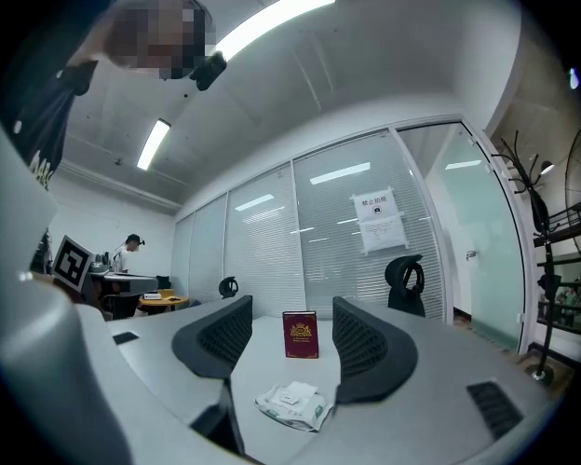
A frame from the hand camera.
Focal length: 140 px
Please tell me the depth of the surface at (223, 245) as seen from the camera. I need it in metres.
1.785 m.
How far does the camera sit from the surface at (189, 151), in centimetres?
I'd say 247.9 cm.
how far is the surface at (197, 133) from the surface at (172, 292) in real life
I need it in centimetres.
311.8 cm or so.
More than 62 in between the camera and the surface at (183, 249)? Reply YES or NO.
YES
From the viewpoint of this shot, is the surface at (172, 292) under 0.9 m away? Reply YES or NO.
NO
